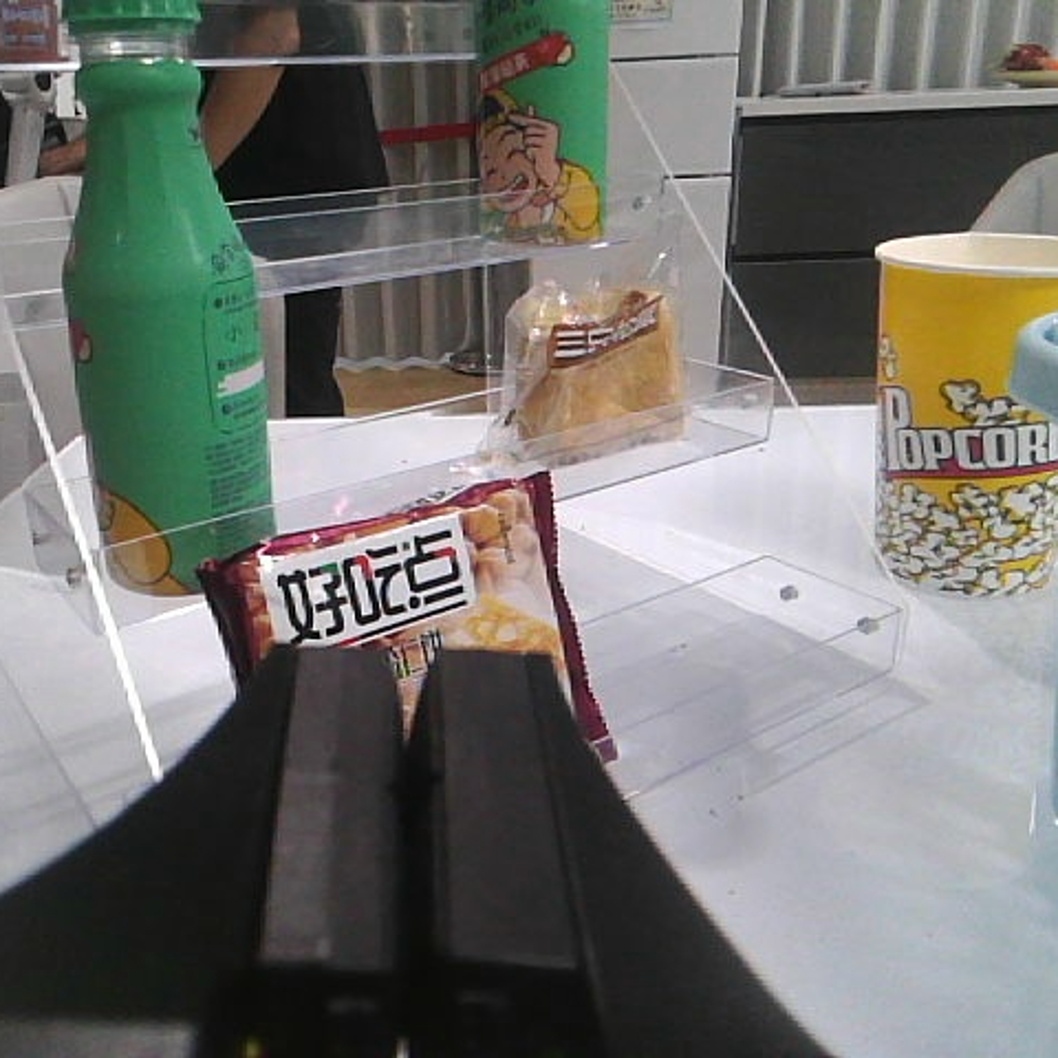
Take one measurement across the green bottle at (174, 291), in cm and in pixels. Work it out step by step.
Actual span ≈ 6.3 cm
Edge pixels: (67, 302), (256, 283)
Apparent span = √((256 − 67)² + (302 − 283)²) = 190 px
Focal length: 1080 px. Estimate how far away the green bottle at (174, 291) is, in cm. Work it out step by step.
Depth = focal length × actual span / apparent span = 1080 × 6.3 / 190 = 35.8 cm
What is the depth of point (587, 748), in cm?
9.7
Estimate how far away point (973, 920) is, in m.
0.363
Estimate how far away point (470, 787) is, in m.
0.088
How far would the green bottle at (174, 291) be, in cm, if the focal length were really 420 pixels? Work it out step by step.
Depth = focal length × actual span / apparent span = 420 × 6.3 / 190 = 13.9 cm
